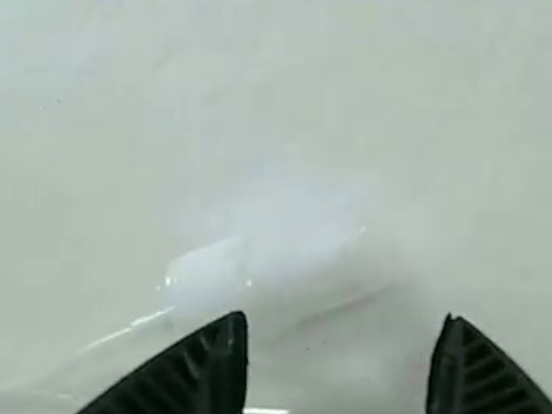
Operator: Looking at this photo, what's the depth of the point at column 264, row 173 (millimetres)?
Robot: It's roughly 165 mm from the lens.
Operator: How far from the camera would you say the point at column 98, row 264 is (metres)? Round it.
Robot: About 0.18 m from the camera.
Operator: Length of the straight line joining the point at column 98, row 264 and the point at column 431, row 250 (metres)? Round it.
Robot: roughly 0.08 m
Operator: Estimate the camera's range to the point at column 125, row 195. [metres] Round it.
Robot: Roughly 0.18 m from the viewpoint.
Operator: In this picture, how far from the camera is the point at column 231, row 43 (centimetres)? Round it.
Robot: Estimated at 17 cm.
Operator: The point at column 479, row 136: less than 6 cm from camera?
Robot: No.
